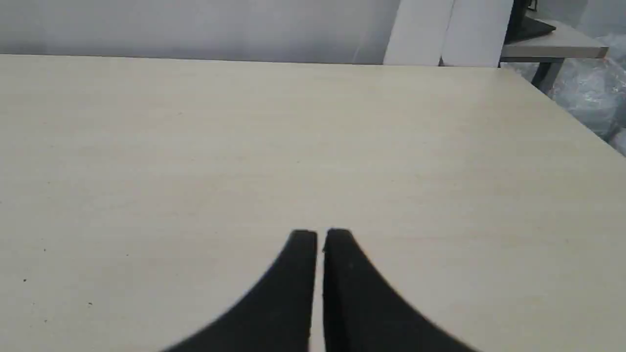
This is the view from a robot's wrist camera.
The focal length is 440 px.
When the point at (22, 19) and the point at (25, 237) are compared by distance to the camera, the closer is the point at (25, 237).
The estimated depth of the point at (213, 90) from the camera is 0.595 meters.
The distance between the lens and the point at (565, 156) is 0.549 meters.
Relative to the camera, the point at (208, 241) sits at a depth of 0.360 meters.
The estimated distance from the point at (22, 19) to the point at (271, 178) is 0.475 meters.
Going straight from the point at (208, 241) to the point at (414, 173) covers 0.236 meters.
